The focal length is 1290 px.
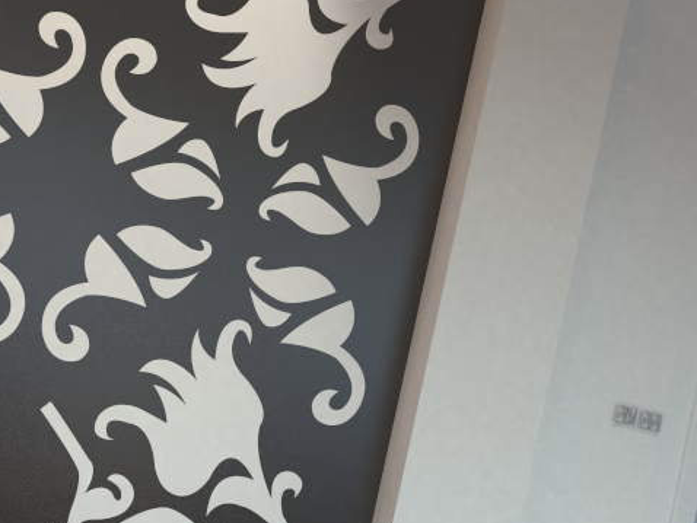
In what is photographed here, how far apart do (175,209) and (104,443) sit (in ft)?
2.52

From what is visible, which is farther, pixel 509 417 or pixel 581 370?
pixel 581 370

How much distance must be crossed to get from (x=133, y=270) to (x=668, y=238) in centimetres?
180

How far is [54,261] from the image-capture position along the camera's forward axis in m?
3.92

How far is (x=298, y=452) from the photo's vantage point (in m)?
4.08

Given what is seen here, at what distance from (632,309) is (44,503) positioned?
6.67ft

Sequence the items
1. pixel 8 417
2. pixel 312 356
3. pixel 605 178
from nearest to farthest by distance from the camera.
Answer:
pixel 8 417 → pixel 312 356 → pixel 605 178

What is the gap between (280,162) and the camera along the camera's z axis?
4.15m

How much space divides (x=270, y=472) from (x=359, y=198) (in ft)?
3.03

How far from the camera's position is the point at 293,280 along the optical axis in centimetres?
412

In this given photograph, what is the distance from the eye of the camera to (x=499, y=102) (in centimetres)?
415

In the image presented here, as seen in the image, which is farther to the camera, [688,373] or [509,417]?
[688,373]

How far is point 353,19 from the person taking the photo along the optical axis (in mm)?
4253

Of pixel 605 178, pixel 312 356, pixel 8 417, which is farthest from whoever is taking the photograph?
pixel 605 178

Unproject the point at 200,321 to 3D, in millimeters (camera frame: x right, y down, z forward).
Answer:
(-464, 187, 4031)

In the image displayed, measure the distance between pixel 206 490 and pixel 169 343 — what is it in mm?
475

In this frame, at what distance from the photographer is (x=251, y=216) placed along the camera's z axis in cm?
410

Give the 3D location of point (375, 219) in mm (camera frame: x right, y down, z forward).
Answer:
(84, -135, 4216)

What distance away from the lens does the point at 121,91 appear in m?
4.03

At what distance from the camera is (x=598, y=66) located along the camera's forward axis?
4.25 m

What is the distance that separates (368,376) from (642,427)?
952mm

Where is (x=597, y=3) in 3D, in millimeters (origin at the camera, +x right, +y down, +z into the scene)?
(779, -814, 4268)

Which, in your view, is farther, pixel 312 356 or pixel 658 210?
pixel 658 210
